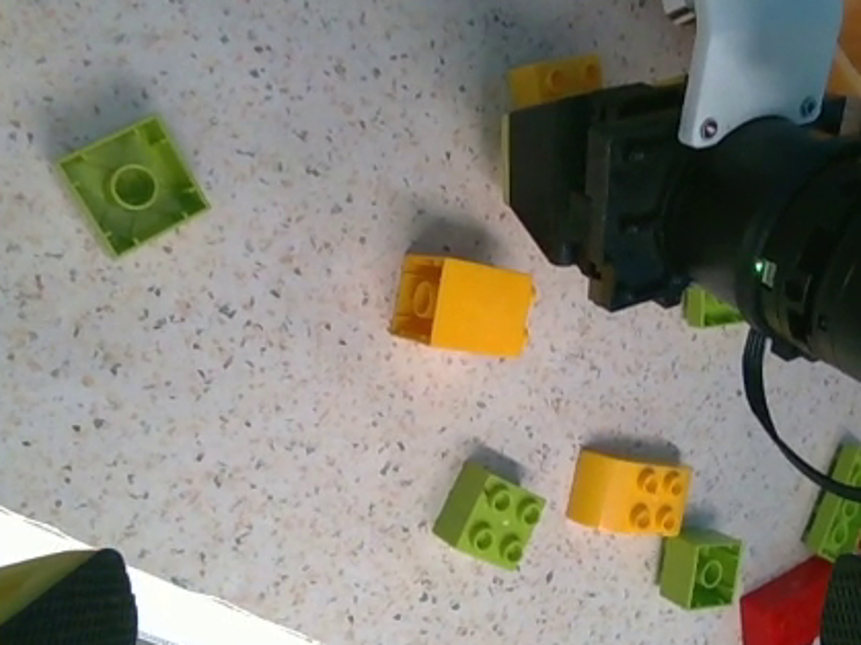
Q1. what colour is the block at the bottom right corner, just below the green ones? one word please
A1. red

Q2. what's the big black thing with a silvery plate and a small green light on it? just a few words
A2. part of a robot arm

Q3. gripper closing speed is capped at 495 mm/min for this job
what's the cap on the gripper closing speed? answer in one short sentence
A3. the gripper closing speed is capped at 495 mm/min.

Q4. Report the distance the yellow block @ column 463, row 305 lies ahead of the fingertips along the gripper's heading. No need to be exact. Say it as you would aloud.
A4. One hundred eighty-one millimetres

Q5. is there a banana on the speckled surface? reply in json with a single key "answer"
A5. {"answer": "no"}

